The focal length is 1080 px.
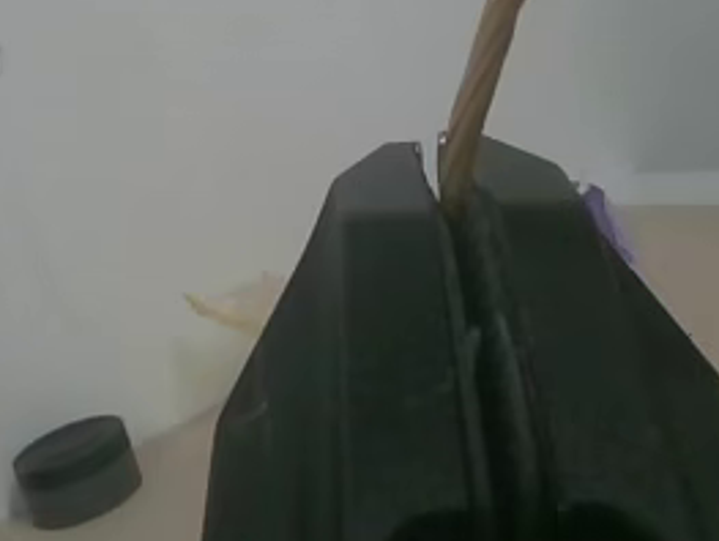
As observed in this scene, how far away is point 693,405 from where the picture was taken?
65mm

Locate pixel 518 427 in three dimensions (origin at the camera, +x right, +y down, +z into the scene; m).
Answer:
(0.009, 0.009, 0.063)

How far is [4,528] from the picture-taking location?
0.643 meters

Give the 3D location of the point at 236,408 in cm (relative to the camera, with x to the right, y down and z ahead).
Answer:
(-0.8, 0.8, 6.9)

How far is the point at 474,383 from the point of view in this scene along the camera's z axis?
0.066 m

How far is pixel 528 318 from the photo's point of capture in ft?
0.221

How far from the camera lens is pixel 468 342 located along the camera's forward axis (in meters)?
0.068

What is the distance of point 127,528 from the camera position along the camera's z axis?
59.9 cm

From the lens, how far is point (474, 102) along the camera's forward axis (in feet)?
0.283

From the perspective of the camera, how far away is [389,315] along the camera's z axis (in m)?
0.068

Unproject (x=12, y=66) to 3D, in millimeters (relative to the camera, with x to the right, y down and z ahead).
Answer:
(-218, -128, 659)

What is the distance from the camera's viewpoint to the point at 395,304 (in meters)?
0.069
